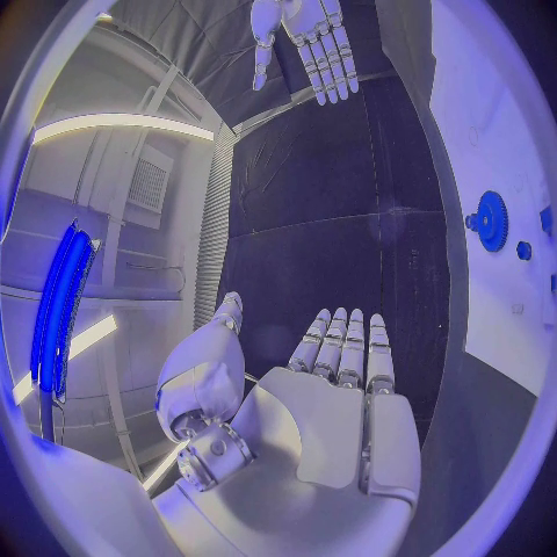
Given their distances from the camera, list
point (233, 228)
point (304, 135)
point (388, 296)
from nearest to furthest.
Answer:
point (388, 296)
point (304, 135)
point (233, 228)

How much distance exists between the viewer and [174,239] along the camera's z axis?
1359mm

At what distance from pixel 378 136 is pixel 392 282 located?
601 mm

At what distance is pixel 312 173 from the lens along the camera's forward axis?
2.562 ft

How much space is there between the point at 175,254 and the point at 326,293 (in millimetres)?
1412

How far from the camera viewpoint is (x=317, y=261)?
735 millimetres

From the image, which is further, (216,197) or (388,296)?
(216,197)

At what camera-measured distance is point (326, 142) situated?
747 mm

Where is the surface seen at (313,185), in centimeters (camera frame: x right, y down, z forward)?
(17.4, -39.9, 77.4)

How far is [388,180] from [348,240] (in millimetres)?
309

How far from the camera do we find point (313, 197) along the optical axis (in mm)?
770

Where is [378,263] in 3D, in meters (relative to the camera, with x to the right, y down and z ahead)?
(0.413, -0.052, 0.595)

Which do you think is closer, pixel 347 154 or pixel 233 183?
pixel 347 154

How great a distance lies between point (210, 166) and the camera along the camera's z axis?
4.401ft

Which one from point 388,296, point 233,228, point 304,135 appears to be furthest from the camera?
point 233,228

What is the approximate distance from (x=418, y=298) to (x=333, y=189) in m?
0.558

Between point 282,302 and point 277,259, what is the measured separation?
18.6 cm

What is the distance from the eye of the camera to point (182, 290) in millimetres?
1309

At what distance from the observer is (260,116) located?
3.430 ft

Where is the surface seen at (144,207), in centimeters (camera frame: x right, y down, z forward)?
(-130.5, -55.2, 112.6)

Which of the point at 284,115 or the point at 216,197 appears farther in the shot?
the point at 216,197

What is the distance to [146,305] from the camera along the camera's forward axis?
113.4 cm

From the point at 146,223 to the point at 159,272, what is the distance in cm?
41.1
